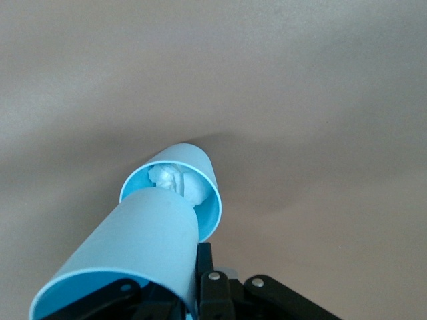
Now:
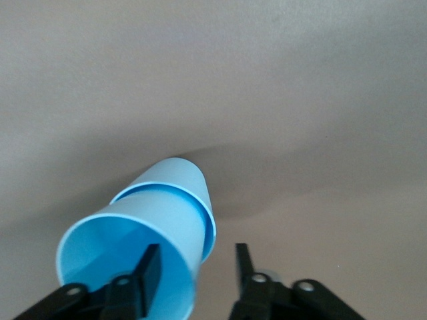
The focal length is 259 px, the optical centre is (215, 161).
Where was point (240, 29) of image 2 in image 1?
[244, 21]
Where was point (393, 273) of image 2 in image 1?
[394, 256]
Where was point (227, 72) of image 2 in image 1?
[233, 62]
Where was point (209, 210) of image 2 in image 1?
[217, 188]
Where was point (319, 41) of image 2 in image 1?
[319, 30]
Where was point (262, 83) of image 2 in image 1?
[265, 71]
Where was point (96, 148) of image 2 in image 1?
[110, 135]
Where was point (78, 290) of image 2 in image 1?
on the gripper
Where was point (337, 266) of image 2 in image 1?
[340, 249]
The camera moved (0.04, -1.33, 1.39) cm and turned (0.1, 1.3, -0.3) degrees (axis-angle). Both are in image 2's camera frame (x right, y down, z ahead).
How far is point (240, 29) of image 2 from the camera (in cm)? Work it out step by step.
Match in image 1: (244, 21)
Lens distortion: small
With the camera's turn undone = (244, 21) rotated by (-0.1, -1.3, 0.3) degrees = (239, 22)
Disparity in y = 22 - 29 = -7 px, too small to triangulate
Depth ~ 20.4 cm
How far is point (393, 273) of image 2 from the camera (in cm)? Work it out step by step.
Match in image 1: (394, 256)
Lens distortion: small
With the camera's turn undone = (394, 256) rotated by (-0.1, -1.3, 0.3) degrees = (385, 256)
Disparity in y = 256 - 273 = -17 px
Pixels from centre = 256 - 161 = 95 px
Depth = (focal length * move down - pixels from centre * move ahead) / disparity = (259 * (-1.33) - 95 * 1.39) / (-17) = (-344.47 - 132.05) / (-17) = -476.52 / (-17) = 28.0 cm
